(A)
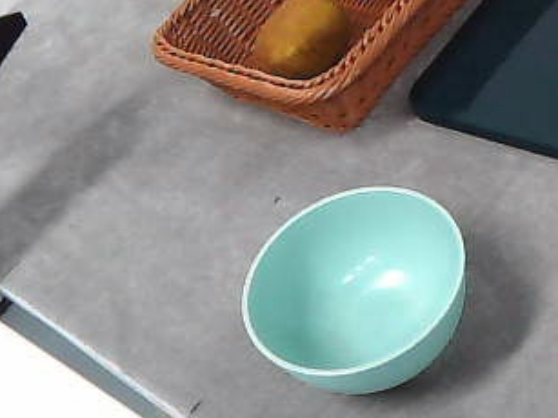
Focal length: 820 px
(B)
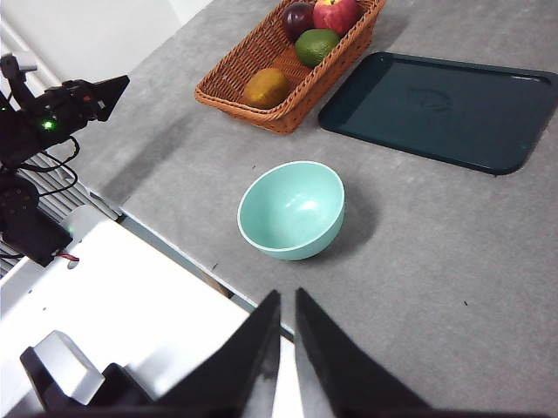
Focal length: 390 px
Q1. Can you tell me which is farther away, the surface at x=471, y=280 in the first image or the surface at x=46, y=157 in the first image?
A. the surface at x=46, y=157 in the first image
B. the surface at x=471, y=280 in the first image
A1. A.

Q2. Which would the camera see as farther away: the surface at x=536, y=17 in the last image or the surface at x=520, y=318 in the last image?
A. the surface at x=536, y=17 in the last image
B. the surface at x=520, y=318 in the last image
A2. A.

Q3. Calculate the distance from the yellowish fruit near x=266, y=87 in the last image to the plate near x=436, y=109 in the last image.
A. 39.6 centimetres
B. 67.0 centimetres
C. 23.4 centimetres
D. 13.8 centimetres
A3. C.

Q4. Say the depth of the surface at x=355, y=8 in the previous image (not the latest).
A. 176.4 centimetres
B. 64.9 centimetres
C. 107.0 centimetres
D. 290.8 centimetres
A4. B.

